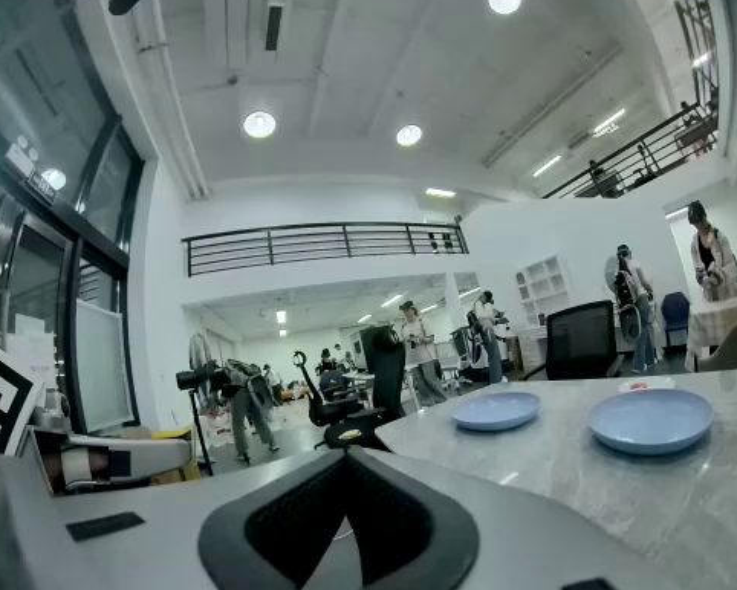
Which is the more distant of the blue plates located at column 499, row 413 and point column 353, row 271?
Point column 353, row 271.
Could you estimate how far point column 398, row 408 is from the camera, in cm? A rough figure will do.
135 centimetres.
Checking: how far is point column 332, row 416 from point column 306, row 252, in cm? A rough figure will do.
302 centimetres.
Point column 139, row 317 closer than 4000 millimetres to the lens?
Yes.
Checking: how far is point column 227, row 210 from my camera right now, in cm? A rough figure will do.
397 centimetres.
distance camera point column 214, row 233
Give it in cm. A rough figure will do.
374 centimetres.
